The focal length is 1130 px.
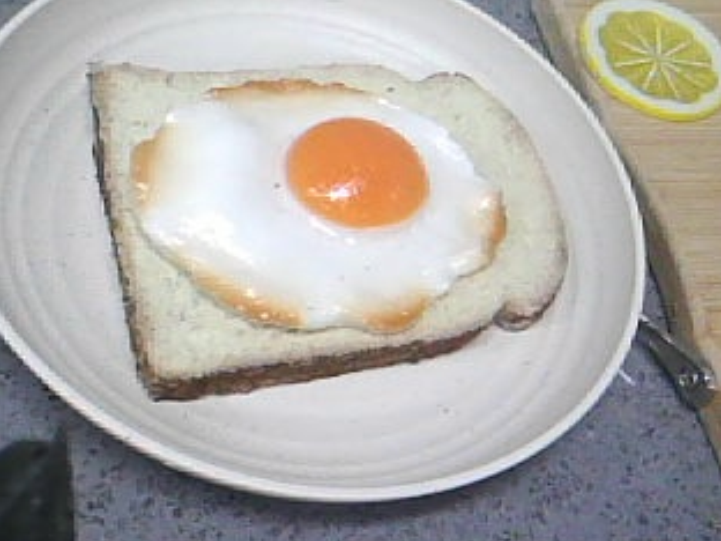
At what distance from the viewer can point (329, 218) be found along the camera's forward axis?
1.031 feet

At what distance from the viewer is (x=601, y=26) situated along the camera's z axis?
1.353 feet

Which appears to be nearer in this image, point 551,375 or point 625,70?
point 551,375

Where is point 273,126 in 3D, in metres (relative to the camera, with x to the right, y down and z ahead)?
(-0.025, -0.042, 0.330)

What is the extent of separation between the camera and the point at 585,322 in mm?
332

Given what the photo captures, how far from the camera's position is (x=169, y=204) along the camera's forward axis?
30.5cm

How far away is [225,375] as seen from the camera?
289mm

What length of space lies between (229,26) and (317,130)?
70 millimetres

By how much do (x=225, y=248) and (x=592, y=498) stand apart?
12.2cm

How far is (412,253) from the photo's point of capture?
12.52 inches

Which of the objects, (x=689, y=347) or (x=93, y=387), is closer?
(x=93, y=387)

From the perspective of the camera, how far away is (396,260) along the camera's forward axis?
0.32 m

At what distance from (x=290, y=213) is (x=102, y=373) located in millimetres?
65

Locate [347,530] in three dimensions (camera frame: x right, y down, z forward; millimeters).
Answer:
(-3, 66, 291)

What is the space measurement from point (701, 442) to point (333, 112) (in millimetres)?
146

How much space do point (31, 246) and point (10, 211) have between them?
0.037 ft

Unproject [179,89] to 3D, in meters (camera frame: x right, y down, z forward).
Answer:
(-0.054, -0.054, 0.337)

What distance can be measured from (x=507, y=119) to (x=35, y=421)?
0.17 metres

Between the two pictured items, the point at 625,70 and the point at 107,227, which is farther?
the point at 625,70

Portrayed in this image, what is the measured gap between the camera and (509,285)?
0.33 metres

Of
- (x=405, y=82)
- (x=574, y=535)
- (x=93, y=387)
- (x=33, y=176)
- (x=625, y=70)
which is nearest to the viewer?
(x=93, y=387)

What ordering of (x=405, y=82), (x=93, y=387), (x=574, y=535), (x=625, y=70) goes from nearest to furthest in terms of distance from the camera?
(x=93, y=387), (x=574, y=535), (x=405, y=82), (x=625, y=70)

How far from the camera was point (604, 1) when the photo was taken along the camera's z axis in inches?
16.59
